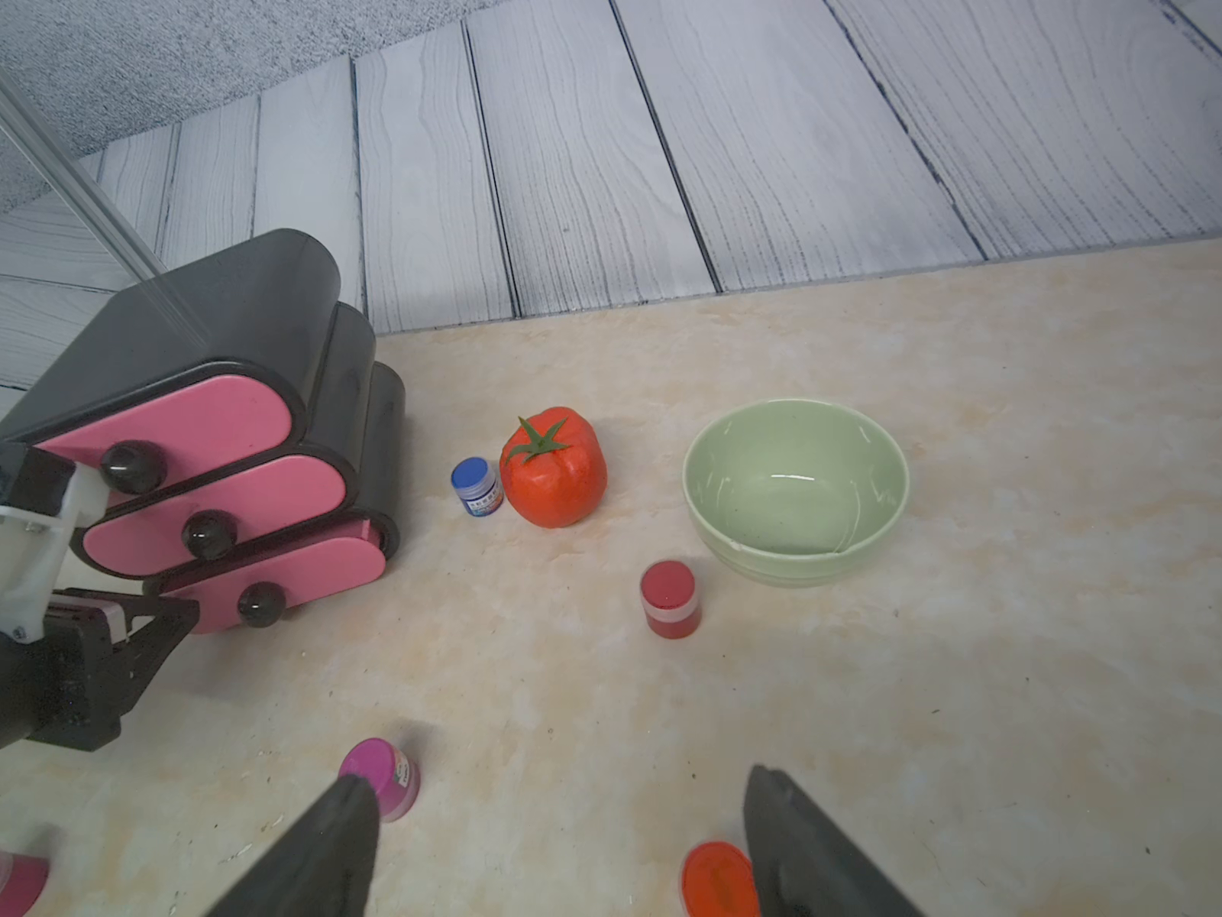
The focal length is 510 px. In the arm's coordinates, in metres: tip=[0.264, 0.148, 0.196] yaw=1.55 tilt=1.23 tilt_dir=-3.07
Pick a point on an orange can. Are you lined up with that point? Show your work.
Orange can: at (716, 877)
Going straight down, the gripper lands at: (678, 910)
Offset right in the image ≈ 0.020 m
Offset up in the image ≈ 0.006 m
Image right, in the arm's axes = (cos(yaw), sin(yaw)) = (cos(1.55), sin(1.55)) = (0.021, 1.000)
Image up, in the arm's axes = (-sin(yaw), cos(yaw)) = (-1.000, 0.021)
Move = offset right × image right + offset up × image up = 0.020 × (0.021, 1.000) + 0.006 × (-1.000, 0.021) = (-0.006, 0.020) m
Target = tip + move = (0.264, 0.148) + (-0.006, 0.020) = (0.258, 0.168) m
Length of the move = √((-0.006)² + 0.020²) = 0.021 m
Lined up (within 0.02 m)? 0.021 ≥ 0.02, so no
